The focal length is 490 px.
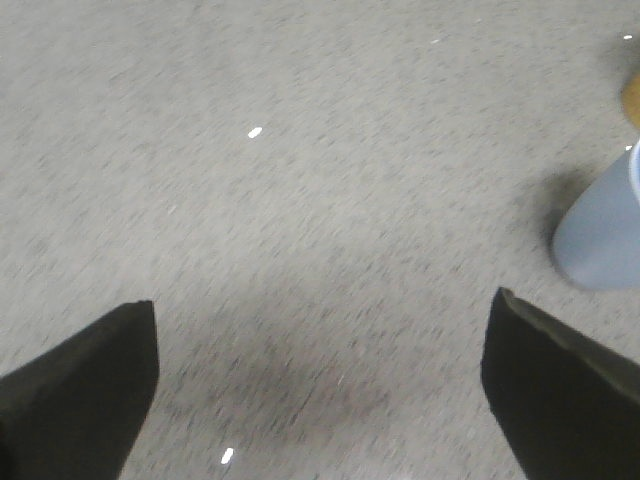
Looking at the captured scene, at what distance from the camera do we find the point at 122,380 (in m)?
0.089

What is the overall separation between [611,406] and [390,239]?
0.868 feet

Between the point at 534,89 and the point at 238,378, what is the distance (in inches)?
12.52

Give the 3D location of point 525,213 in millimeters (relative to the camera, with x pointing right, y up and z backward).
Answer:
(146, 3, -353)

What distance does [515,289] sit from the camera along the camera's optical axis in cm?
32.8

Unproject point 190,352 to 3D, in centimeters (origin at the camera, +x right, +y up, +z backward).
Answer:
(-7.7, -8.0, -29.1)

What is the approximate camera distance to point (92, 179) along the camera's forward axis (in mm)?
330

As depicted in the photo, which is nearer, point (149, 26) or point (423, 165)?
point (423, 165)

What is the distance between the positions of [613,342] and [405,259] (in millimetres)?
143

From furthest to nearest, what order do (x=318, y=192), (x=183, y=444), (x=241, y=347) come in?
(x=318, y=192), (x=241, y=347), (x=183, y=444)

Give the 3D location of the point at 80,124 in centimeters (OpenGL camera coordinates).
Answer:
(-16.8, 6.5, -34.6)

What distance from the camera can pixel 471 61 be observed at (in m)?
0.407

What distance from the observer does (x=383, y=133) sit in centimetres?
36.9

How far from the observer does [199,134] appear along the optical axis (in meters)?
0.353

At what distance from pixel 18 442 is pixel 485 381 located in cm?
8.4

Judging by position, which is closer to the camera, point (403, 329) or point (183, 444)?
point (183, 444)

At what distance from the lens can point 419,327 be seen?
311mm

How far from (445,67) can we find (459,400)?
0.256 m

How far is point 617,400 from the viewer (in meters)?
0.069

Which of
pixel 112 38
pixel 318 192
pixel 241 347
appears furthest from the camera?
pixel 112 38

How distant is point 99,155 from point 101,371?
28.8cm

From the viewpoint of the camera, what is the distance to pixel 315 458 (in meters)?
0.275
